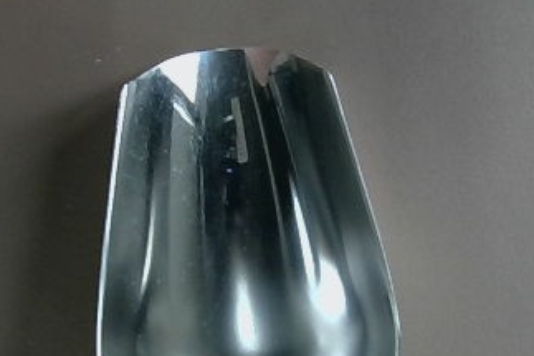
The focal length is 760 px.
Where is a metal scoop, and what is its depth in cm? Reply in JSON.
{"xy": [248, 333], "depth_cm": 26.4}
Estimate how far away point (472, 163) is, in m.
0.279
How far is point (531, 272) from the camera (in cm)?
28.5
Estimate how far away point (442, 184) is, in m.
0.280
